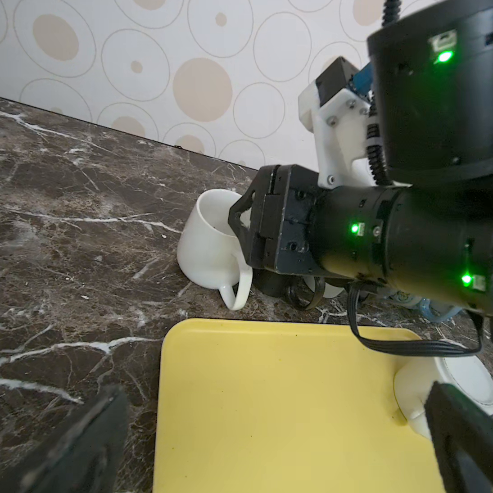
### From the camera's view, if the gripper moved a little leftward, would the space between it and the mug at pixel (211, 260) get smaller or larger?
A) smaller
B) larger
A

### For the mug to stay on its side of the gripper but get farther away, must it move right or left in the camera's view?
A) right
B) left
B

